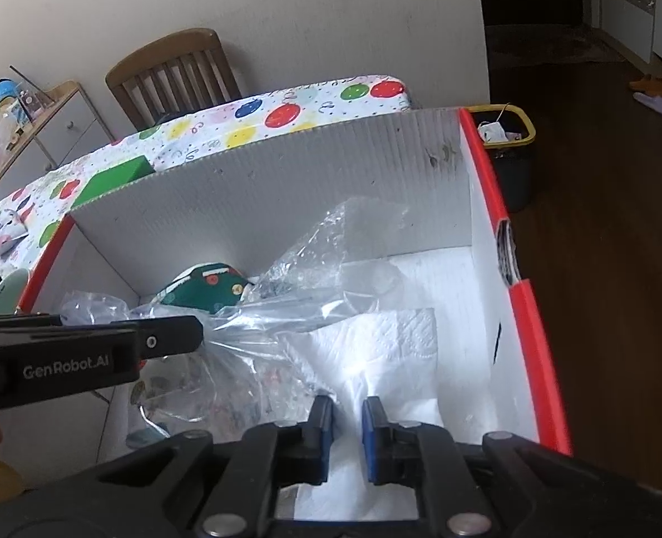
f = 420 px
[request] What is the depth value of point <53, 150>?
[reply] 0.980 m or so.
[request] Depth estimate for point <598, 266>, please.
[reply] Depth: 0.995 m.
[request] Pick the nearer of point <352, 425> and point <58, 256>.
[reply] Point <352, 425> sits closer.
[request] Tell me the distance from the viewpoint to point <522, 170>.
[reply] Looks like 1.069 m.
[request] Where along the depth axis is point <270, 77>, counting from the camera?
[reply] Roughly 1.128 m.
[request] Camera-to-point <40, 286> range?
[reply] Somewhere near 0.216 m.
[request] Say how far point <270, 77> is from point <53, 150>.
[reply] Close to 0.677 m.
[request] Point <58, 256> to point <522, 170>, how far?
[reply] Just about 1.135 m.
